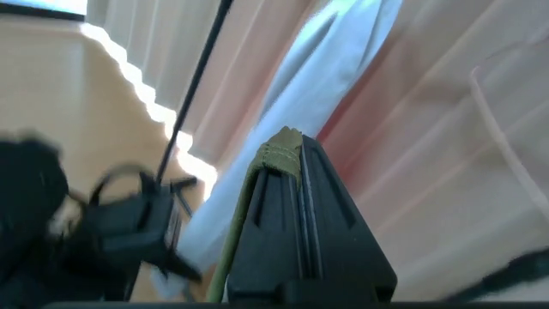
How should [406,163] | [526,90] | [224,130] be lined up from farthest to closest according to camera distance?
1. [224,130]
2. [406,163]
3. [526,90]

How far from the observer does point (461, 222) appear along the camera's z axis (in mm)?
696

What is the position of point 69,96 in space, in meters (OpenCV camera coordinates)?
(-0.836, -0.239, 1.128)

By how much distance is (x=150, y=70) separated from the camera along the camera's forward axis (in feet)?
3.765

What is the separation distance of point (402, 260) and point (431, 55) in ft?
1.862

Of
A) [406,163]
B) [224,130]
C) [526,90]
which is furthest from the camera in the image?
[224,130]

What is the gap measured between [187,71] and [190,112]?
175 millimetres

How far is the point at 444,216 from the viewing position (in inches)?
28.05

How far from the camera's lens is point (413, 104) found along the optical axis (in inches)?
26.87

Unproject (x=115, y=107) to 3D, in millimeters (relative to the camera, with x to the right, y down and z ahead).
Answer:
(-684, -205, 1202)

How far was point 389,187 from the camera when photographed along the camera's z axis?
76.9cm

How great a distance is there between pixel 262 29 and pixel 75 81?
3.014 feet

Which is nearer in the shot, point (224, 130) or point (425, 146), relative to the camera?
point (425, 146)

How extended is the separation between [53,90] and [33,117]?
0.168m

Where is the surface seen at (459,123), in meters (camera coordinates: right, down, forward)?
(0.429, -0.073, 0.637)

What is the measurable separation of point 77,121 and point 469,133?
1.287 meters

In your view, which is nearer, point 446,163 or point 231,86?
point 446,163

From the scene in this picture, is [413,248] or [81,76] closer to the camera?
[413,248]

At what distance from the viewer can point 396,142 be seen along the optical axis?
0.731 meters

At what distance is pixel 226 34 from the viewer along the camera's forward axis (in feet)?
3.049

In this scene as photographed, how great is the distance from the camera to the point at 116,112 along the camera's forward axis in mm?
1183

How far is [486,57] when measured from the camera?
57.8 cm

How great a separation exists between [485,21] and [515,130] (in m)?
0.235
